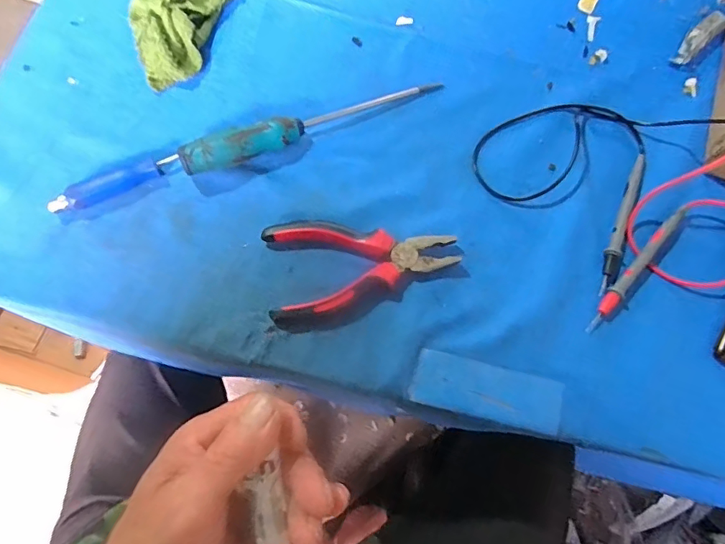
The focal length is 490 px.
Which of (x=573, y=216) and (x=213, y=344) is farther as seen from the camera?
(x=573, y=216)

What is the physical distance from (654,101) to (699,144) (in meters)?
0.06

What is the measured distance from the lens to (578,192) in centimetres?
44.5

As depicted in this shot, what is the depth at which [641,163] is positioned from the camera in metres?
0.45

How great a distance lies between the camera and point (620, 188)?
0.44m

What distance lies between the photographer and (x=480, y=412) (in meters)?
0.38

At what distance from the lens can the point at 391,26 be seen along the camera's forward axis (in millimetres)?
498

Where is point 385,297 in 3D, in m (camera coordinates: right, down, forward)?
(0.018, 0.021, 0.395)

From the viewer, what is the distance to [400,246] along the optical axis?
40.4 centimetres

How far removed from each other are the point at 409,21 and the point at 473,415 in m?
0.39

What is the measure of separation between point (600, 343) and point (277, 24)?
424 millimetres

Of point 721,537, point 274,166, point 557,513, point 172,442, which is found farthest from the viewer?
point 721,537

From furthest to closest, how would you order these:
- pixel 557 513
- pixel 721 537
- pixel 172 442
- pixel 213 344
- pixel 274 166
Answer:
pixel 721 537, pixel 557 513, pixel 274 166, pixel 213 344, pixel 172 442

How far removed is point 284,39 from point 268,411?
38.4 centimetres

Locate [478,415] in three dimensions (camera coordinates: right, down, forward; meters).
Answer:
(0.089, 0.111, 0.383)

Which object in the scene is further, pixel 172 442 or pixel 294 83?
pixel 294 83

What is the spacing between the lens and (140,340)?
400 millimetres

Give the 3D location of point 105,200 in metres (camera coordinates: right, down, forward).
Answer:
(-0.218, -0.060, 0.415)

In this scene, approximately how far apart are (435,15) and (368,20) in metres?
0.07

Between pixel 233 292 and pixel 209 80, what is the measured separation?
215 millimetres

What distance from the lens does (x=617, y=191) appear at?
443 mm

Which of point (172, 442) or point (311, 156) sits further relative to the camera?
point (311, 156)

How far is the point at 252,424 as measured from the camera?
247 millimetres
